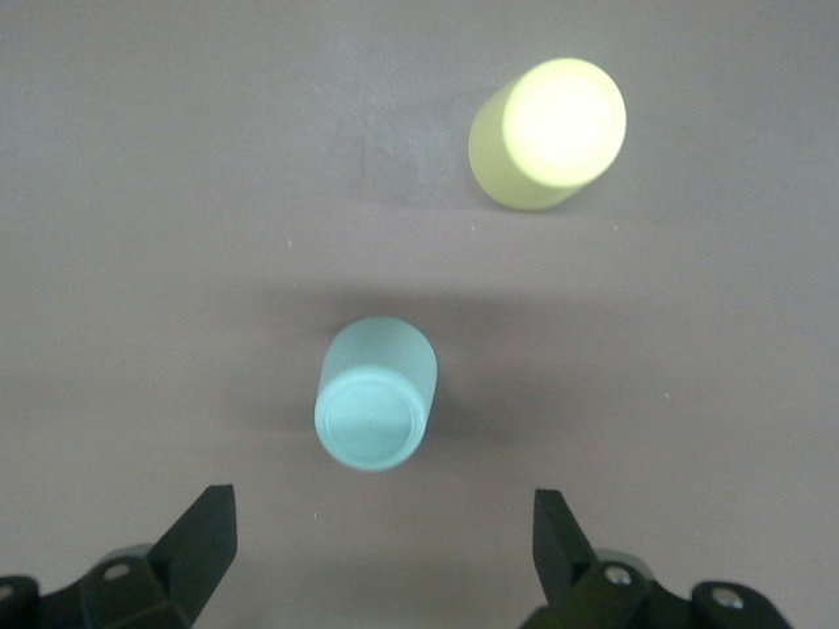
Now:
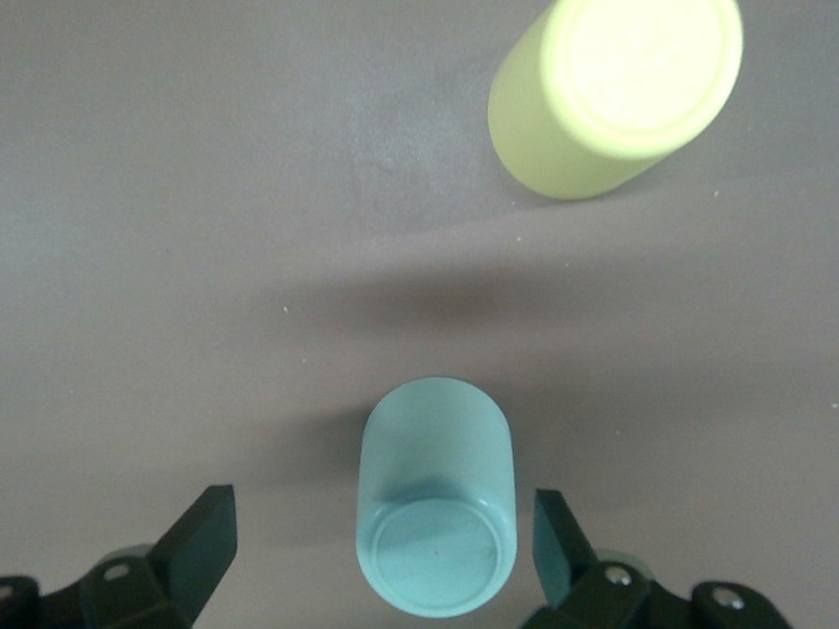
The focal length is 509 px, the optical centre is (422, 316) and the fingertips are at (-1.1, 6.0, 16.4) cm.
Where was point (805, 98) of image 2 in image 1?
[680, 175]
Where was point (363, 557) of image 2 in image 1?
[319, 422]
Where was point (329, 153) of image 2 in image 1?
[349, 135]
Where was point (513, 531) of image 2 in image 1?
[425, 417]
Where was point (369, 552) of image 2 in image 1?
[323, 416]
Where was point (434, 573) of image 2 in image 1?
[366, 437]
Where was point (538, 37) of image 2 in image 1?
[506, 97]
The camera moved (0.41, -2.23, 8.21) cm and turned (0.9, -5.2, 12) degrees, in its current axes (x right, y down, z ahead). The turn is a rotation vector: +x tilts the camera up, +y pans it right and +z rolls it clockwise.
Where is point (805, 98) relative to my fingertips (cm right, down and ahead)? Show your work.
Match in image 1: (680, 175)
Lens distortion: small
Without the rotation = (680, 175) rotated by (-0.9, 5.2, -12) degrees = (703, 119)
Disparity in x = 703 - 805 = -102 px
Pixels from centre = 703 - 422 = 281 px
Depth = (focal length * move right - pixels from centre * move ahead) / disparity = (509 * 0.41 - 281 * 8.21) / (-102) = (208.69 - 2307.01) / (-102) = -2098.32 / (-102) = 20.6 cm
Right of the camera: about 15.7 cm
Down from the camera: about -8.9 cm
Offset = (right, down, depth) - fingertips = (15.7, -8.9, 20.6) - (-1.1, 6.0, 16.4) = (16.8, -14.9, 4.2) cm
Would closing now pinch that exact spot? no
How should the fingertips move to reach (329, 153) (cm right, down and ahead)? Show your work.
Match in image 1: (349, 135)
Lens distortion: small
Without the rotation = (349, 135) rotated by (-0.9, 5.2, -12) degrees = (361, 160)
Disparity in x = 361 - 329 = 32 px
Pixels from centre = 361 - 422 = -61 px
Depth = (focal length * move right - pixels from centre * move ahead) / disparity = (509 * 0.41 - (-61) * 8.21) / 32 = (208.69 - (-500.81)) / 32 = 709.5 / 32 = 22.2 cm
Right of the camera = (x - centre x) * depth / focal length = (329 - 422) * 22.2 / 509 = -4.1 cm
Down from the camera = (y - centre y) * depth / focal length = (153 - 316) * 22.2 / 509 = -7.1 cm
Offset = (right, down, depth) - fingertips = (-4.1, -7.1, 22.2) - (-1.1, 6.0, 16.4) = (-3.0, -13.1, 5.8) cm
Would closing now pinch that exact spot? no
